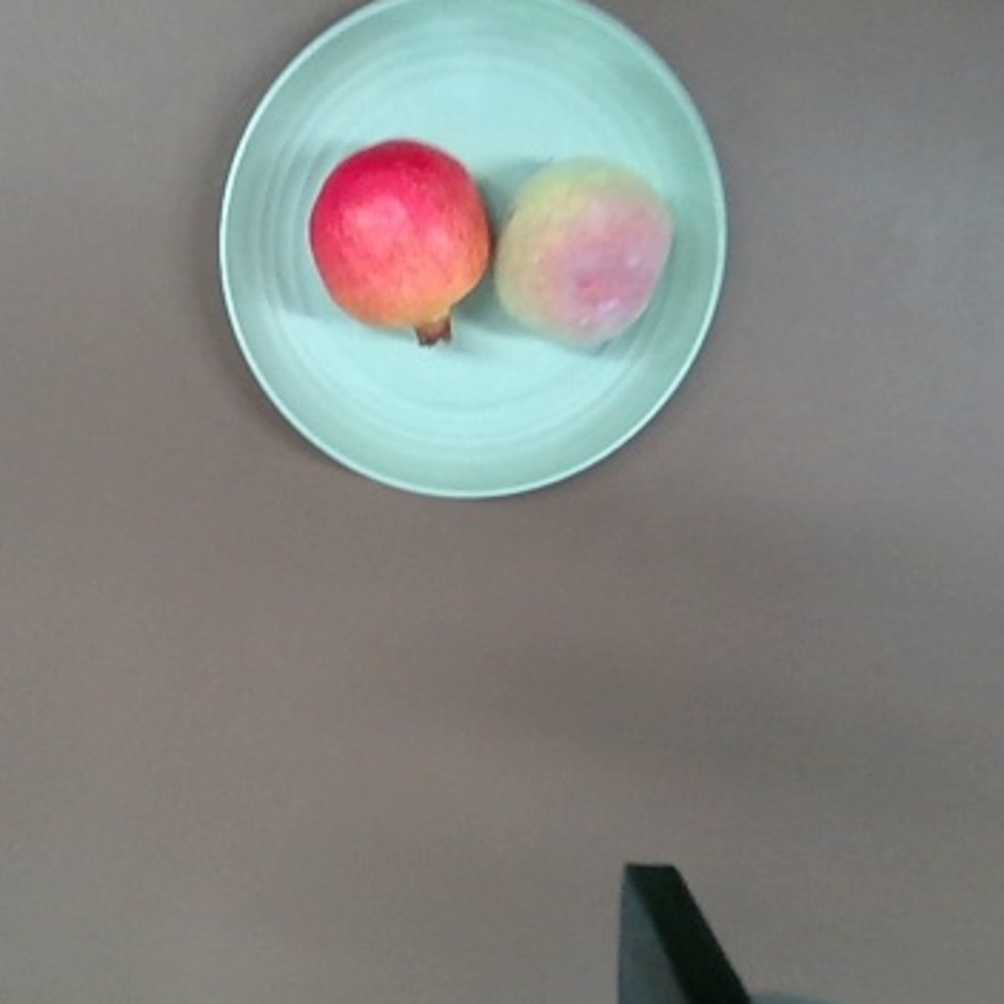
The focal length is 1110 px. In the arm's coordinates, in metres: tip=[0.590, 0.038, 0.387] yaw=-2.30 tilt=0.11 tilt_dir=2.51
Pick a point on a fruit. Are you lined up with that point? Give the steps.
Fruit: pixel (400, 232)
Going straight down, the gripper lands at: (338, 443)
Offset right in the picture ≈ 0.027 m
Offset up in the picture ≈ 0.096 m
Picture right, in the arm's axes = (cos(yaw), sin(yaw)) = (cos(-2.30), sin(-2.30)) = (-0.666, -0.746)
Picture up, in the arm's axes = (-sin(yaw), cos(yaw)) = (0.746, -0.666)
Move = offset right · picture right + offset up · picture up = 0.027 · (-0.666, -0.746) + 0.096 · (0.746, -0.666) = (0.054, -0.084) m
Target = tip + move = (0.590, 0.038) + (0.054, -0.084) = (0.644, -0.046) m
Length of the move = √(0.054² + (-0.084)²) = 0.100 m
Lined up (within 0.02 m)? 0.100 ≥ 0.02, so no
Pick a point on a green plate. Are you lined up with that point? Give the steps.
Green plate: pixel (514, 75)
Going straight down, the gripper lands at: (338, 443)
Offset right in the picture ≈ 0.081 m
Offset up in the picture ≈ 0.166 m
Picture right, in the arm's axes = (cos(yaw), sin(yaw)) = (cos(-2.30), sin(-2.30)) = (-0.666, -0.746)
Picture up, in the arm's axes = (-sin(yaw), cos(yaw)) = (0.746, -0.666)
Move = offset right · picture right + offset up · picture up = 0.081 · (-0.666, -0.746) + 0.166 · (0.746, -0.666) = (0.070, -0.171) m
Target = tip + move = (0.590, 0.038) + (0.070, -0.171) = (0.660, -0.133) m
Length of the move = √(0.070² + (-0.171)²) = 0.185 m
Lined up (within 0.02 m)? 0.185 ≥ 0.02, so no
